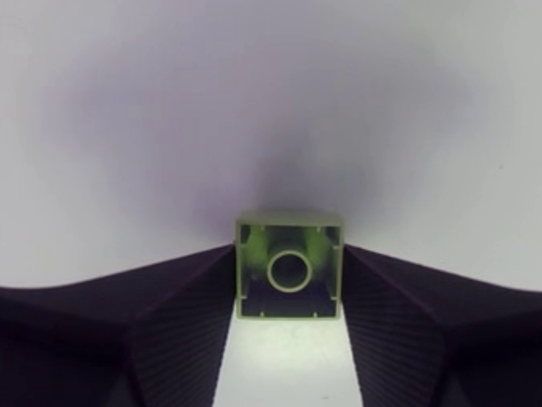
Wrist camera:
Ranking the point at column 260, row 327 and the lime brick at column 287, row 248 by distance from the camera, which comes out farther? Answer: The point at column 260, row 327 is the farther one.
The point at column 314, row 232 is less than 0.17 metres from camera, true? (yes/no) Answer: yes
Camera-to-point at column 418, row 114 range? Answer: Around 0.121 metres.
